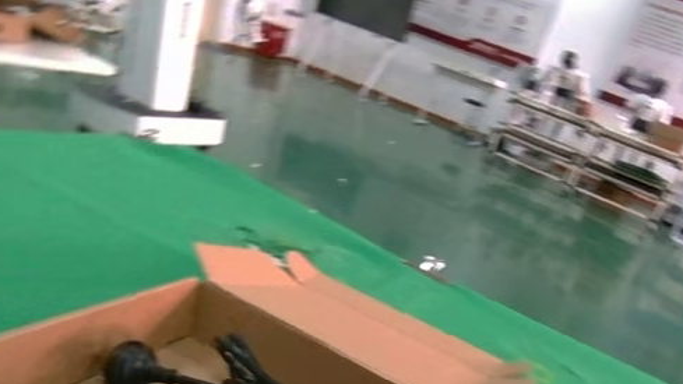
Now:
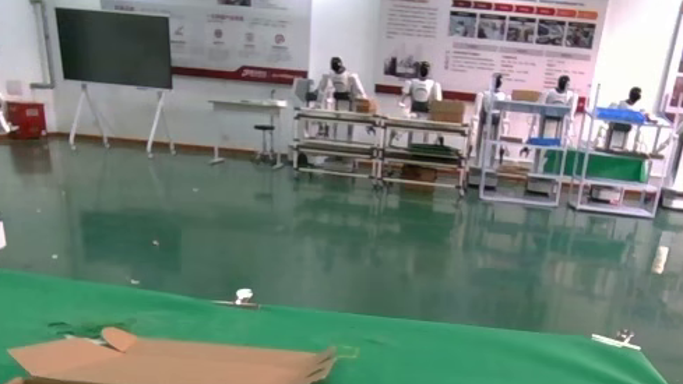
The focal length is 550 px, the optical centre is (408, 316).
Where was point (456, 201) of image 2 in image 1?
[642, 234]
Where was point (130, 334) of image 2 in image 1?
[312, 266]
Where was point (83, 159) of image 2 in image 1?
[304, 87]
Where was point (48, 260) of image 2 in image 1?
[247, 167]
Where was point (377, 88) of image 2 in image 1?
[601, 94]
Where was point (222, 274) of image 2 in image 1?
[387, 229]
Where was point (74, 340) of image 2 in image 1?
[257, 253]
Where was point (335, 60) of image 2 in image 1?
[569, 55]
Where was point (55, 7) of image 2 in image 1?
out of view
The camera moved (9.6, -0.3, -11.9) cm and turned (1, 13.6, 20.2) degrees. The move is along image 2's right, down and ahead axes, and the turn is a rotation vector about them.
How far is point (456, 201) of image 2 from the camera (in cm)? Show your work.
In image 1: (642, 234)
Lens distortion: small
With the camera's turn undone = (642, 234) rotated by (-1, -13.6, -20.2) degrees = (464, 199)
Disparity in x = 464 - 456 = 8 px, too small to triangulate
Depth ≈ 615.4 cm
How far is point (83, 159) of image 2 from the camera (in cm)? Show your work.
In image 1: (304, 87)
Lens distortion: small
With the camera's turn undone = (304, 87) rotated by (-1, -13.6, -20.2) degrees = (83, 155)
Disparity in y = 155 - 159 = -4 px, too small to triangulate
Depth ≈ 605.2 cm
